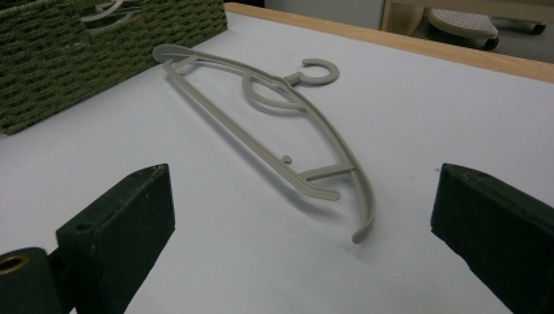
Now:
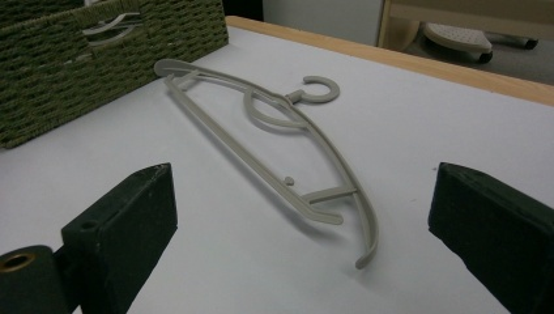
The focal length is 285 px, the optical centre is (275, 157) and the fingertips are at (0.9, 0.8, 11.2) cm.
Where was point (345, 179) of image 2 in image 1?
[342, 158]
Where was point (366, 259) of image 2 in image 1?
[362, 233]
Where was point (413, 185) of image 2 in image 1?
[412, 163]
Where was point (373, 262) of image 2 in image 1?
[369, 236]
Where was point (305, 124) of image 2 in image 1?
[303, 106]
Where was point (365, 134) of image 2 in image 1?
[364, 114]
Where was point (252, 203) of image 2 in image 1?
[250, 182]
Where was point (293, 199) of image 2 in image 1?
[290, 177]
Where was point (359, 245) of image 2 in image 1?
[356, 220]
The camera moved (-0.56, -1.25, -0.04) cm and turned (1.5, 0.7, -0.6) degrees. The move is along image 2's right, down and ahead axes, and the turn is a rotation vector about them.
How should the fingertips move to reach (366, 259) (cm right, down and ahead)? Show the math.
Match in image 1: (362, 233)
Lens distortion: small
With the camera's turn undone = (362, 233) rotated by (-1.5, -0.7, 0.6) degrees = (358, 242)
Parallax in y = 242 - 259 = -17 px
Pixels from centre = 242 - 157 = 85 px
Depth = (focal length * move down - pixels from centre * move ahead) / parallax = (285 * (-1.25) - 85 * (-0.04)) / (-17) = (-356.25 - (-3.4)) / (-17) = -352.85 / (-17) = 20.8 cm
Right of the camera = (x - centre x) * depth / focal length = (366 - 275) * 20.8 / 285 = 6.6 cm
Down from the camera = (y - centre y) * depth / focal length = (259 - 157) * 20.8 / 285 = 7.4 cm
Offset = (right, down, depth) - fingertips = (6.6, 7.4, 20.8) - (0.9, 0.8, 11.2) = (5.7, 6.6, 9.6) cm
Is that point where the fingertips would close? no
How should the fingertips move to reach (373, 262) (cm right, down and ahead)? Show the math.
Match in image 1: (369, 236)
Lens distortion: small
With the camera's turn undone = (369, 236) rotated by (-1.5, -0.7, 0.6) degrees = (365, 245)
Parallax in y = 245 - 262 = -17 px
Pixels from centre = 245 - 157 = 88 px
Depth = (focal length * move down - pixels from centre * move ahead) / parallax = (285 * (-1.25) - 88 * (-0.04)) / (-17) = (-356.25 - (-3.52)) / (-17) = -352.73 / (-17) = 20.7 cm
Right of the camera = (x - centre x) * depth / focal length = (373 - 275) * 20.7 / 285 = 7.1 cm
Down from the camera = (y - centre y) * depth / focal length = (262 - 157) * 20.7 / 285 = 7.6 cm
Offset = (right, down, depth) - fingertips = (7.1, 7.6, 20.7) - (0.9, 0.8, 11.2) = (6.2, 6.8, 9.5) cm
Is that point where the fingertips would close? no
